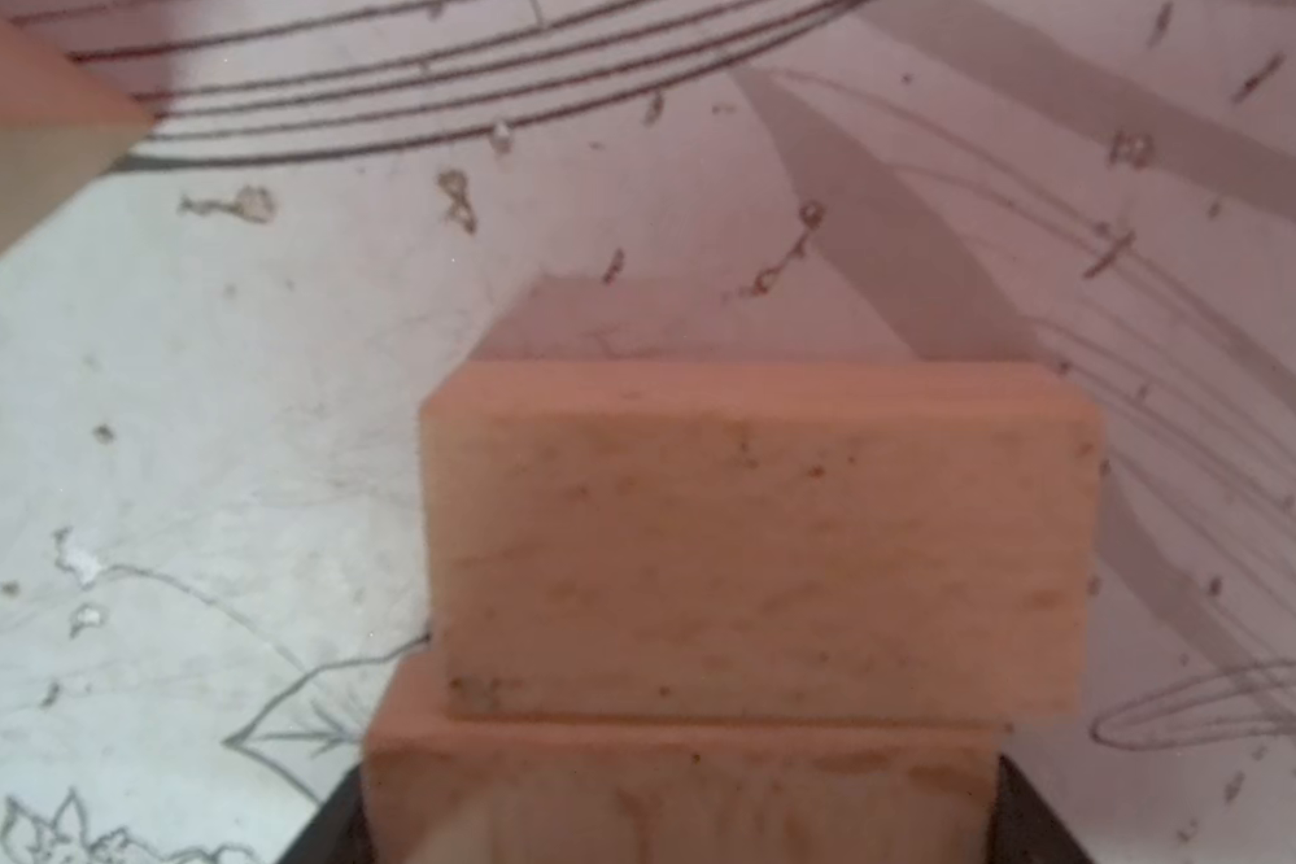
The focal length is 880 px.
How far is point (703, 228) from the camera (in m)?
0.09
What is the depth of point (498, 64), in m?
0.08
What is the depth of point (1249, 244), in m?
0.09
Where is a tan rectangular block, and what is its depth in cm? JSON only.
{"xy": [601, 862], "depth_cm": 8.3}
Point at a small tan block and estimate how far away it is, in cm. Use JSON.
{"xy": [705, 537], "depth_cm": 7.7}
